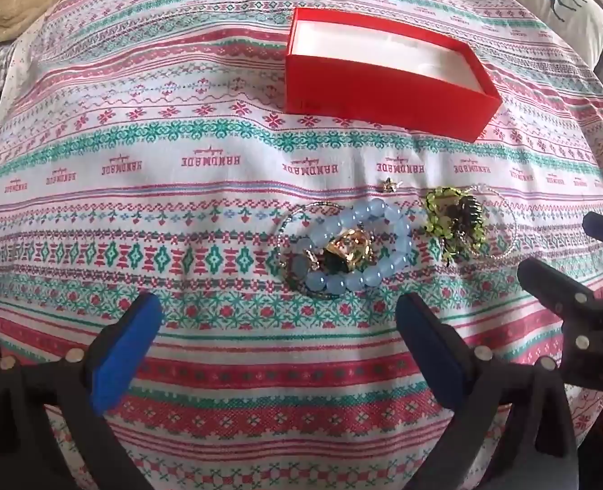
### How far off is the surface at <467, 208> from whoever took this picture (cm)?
17.2 cm.

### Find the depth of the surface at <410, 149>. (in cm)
19.8 cm.

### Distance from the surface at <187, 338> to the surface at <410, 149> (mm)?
203 mm.

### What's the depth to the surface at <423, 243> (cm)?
17.3 cm.

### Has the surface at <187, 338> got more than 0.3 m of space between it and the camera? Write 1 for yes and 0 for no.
0

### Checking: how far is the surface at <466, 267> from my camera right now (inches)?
6.8 in.

